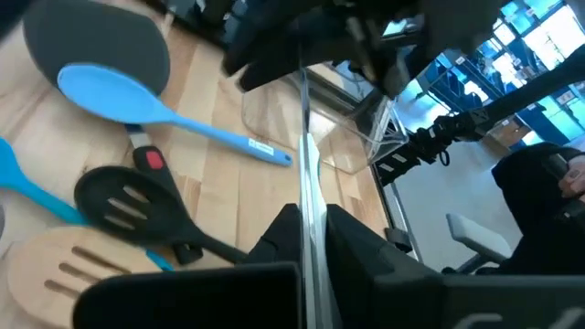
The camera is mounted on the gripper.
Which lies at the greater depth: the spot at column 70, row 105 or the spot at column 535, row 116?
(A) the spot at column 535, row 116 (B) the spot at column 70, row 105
A
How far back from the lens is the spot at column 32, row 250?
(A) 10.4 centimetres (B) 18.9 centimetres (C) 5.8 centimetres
B
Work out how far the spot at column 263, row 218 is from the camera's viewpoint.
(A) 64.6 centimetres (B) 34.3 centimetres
B
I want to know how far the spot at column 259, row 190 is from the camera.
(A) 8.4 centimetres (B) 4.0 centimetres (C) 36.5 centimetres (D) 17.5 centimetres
C
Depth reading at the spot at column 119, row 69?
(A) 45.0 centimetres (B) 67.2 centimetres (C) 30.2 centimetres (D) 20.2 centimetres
C
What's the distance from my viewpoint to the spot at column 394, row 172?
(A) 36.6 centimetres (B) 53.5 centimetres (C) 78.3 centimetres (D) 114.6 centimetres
C
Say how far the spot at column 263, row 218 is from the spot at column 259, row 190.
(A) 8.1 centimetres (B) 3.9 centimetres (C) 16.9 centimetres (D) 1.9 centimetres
B
